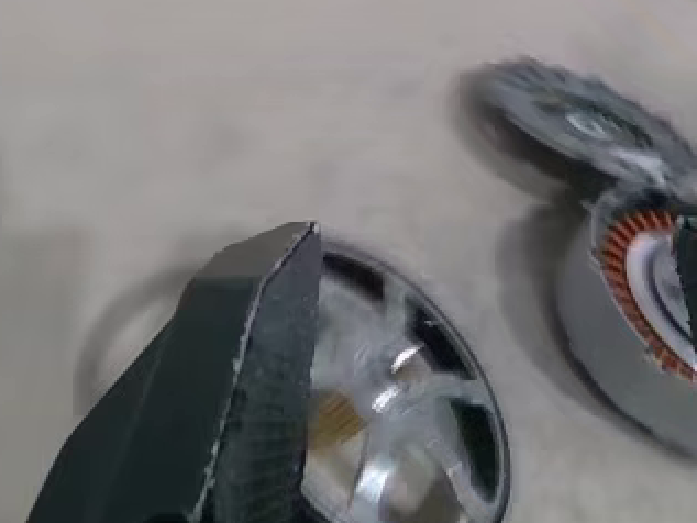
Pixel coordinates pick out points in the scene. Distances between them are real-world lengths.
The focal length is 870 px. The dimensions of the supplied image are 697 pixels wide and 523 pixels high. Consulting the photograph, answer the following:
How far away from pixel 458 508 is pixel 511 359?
5.2 cm

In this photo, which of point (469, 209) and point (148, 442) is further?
point (469, 209)

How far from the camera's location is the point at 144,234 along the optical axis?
0.713 ft

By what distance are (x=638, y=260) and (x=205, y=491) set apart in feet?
0.696

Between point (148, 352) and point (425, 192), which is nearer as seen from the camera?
point (148, 352)

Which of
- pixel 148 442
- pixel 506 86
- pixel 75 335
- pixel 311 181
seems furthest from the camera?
pixel 506 86

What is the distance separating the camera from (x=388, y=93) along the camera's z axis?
0.287m

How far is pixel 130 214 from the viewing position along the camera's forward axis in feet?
0.718

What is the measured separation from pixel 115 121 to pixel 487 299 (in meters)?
0.114

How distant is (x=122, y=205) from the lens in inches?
8.66

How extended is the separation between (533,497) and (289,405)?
0.141m

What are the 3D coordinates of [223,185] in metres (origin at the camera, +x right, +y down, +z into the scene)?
(-0.033, -0.021, 0.236)

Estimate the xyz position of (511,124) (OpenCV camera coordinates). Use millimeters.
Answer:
(58, -49, 302)

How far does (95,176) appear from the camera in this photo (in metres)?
0.222

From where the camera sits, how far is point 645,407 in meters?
0.237

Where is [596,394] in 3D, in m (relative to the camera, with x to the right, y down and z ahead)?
(0.070, 0.037, 0.241)

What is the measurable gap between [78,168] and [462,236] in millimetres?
110

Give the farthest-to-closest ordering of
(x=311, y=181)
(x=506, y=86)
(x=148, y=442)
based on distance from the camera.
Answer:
(x=506, y=86), (x=311, y=181), (x=148, y=442)

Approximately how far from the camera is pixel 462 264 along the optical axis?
25.2cm

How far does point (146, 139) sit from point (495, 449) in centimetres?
12.1

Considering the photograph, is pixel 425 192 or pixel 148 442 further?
pixel 425 192

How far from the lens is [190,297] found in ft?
0.265

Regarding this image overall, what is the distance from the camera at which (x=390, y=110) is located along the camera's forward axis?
0.924ft
